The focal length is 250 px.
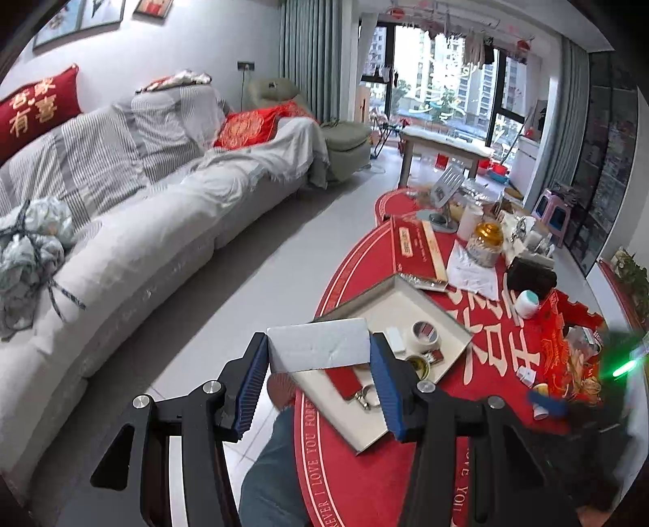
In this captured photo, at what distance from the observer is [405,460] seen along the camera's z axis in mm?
253

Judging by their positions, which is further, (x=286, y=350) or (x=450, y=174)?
(x=450, y=174)

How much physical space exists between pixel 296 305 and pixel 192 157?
3.405 ft

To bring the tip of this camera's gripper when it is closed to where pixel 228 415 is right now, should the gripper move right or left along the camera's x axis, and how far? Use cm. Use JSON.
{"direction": "left", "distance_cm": 2.8}

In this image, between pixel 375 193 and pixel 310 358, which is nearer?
pixel 310 358

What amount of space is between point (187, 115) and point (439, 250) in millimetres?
1518

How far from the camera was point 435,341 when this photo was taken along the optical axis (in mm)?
365

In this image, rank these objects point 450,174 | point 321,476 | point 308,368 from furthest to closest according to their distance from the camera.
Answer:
point 450,174, point 321,476, point 308,368

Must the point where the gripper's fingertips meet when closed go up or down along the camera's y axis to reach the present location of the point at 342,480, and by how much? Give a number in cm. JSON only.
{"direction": "down", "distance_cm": 22.4}

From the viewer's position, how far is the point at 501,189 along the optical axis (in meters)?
2.563

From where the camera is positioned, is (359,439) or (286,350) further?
(359,439)

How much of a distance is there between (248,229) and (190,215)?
0.636 metres

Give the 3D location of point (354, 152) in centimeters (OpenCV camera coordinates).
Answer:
(30.2, -104.0, 188.1)

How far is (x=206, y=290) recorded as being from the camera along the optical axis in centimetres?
104.7

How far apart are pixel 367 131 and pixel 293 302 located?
6.175 ft

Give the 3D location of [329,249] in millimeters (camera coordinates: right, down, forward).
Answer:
(57, -147, 1330)

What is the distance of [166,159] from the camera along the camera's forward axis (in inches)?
41.28

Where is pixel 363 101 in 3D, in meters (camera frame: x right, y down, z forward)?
(0.524, -2.034, 2.343)

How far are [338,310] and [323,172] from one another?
4.583ft

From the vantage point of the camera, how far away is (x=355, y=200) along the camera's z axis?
5.954 feet

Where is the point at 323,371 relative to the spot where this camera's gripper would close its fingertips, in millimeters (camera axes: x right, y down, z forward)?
(8, 108, 226)

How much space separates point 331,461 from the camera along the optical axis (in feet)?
0.847

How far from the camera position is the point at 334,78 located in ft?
6.349

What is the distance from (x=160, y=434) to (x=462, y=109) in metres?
4.271

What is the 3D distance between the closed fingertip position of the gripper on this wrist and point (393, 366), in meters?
0.050

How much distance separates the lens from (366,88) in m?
2.356

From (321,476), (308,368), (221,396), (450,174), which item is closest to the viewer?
(221,396)
